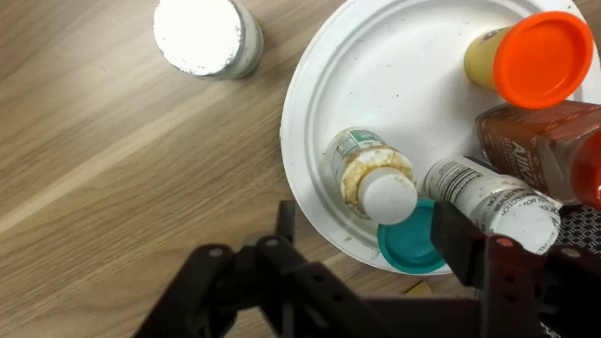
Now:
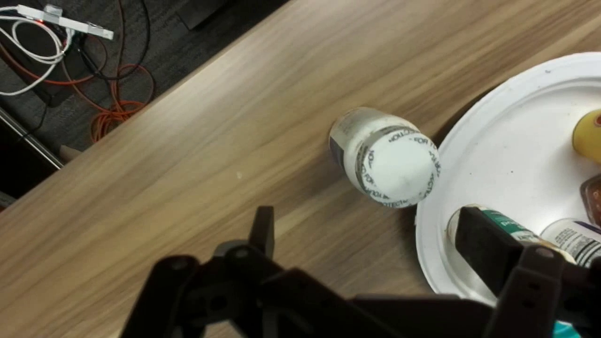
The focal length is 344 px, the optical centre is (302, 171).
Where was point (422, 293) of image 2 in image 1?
[304, 224]
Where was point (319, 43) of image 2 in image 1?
out of view
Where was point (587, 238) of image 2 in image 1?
[463, 167]
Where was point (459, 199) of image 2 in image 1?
[340, 123]
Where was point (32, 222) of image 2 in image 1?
out of view
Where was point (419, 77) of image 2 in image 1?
out of view
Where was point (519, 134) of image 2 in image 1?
[404, 52]
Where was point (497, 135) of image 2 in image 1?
[379, 50]
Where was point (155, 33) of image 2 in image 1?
out of view
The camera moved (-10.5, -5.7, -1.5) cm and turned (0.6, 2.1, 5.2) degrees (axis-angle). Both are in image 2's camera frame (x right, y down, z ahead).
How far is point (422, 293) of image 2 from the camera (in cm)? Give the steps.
Match in image 1: (304, 224)
Lens distortion: small
Corrected for the turn = (304, 224) rotated by (-0.6, -2.1, -5.2) degrees = (296, 228)
Parallax in x = 296 - 422 = -126 px
Pixels from centre = 296 - 302 = -6 px
Depth = (focal length * move right - pixels from centre * move ahead) / parallax = (344 * (-10.5) - (-6) * (-1.5)) / (-126) = (-3612 - 9) / (-126) = -3621 / (-126) = 28.7 cm
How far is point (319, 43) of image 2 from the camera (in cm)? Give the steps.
Match in image 1: out of view, so can't triangulate
Estimated depth: about 22.8 cm
